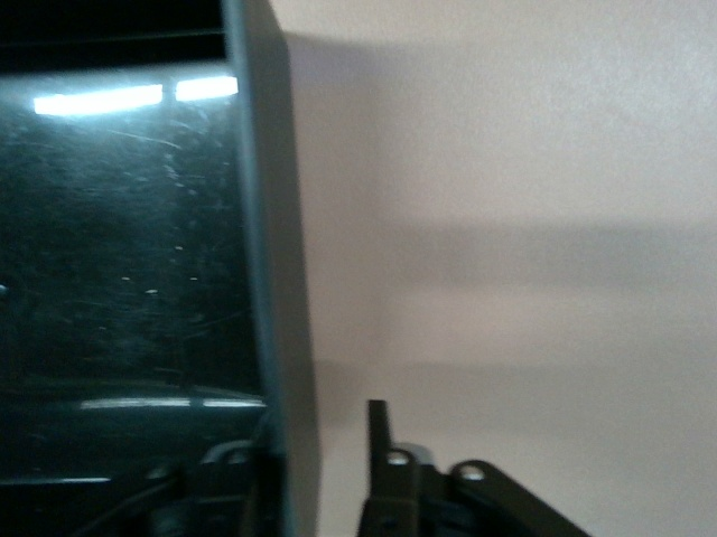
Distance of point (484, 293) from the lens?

That's 20.5cm.

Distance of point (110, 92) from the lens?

That's 18.8cm.

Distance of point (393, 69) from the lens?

That's 18.3cm.

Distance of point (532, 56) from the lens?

That's 18.0cm.

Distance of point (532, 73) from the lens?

That's 18.1cm.

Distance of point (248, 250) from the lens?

That's 20.4cm.

